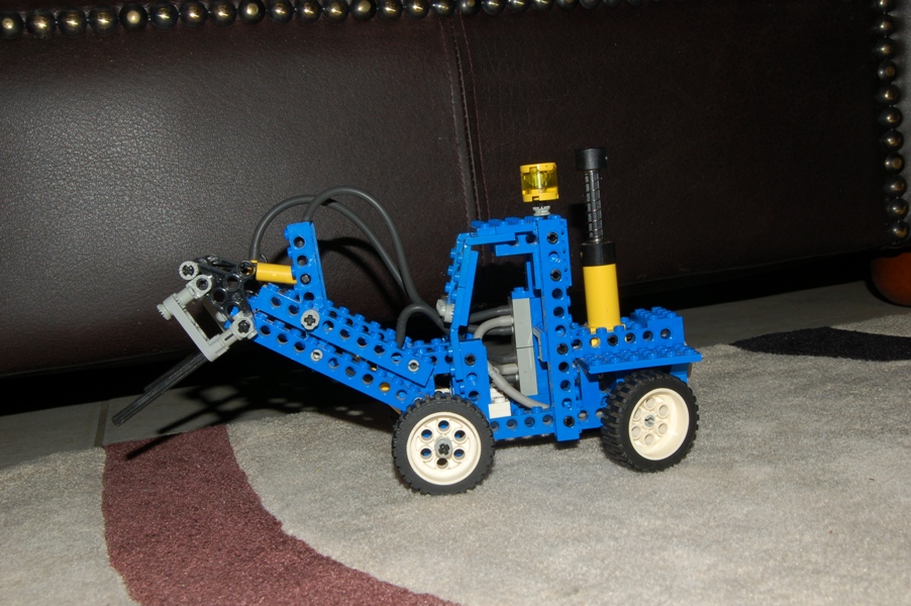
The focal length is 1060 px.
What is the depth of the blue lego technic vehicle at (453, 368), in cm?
47.5
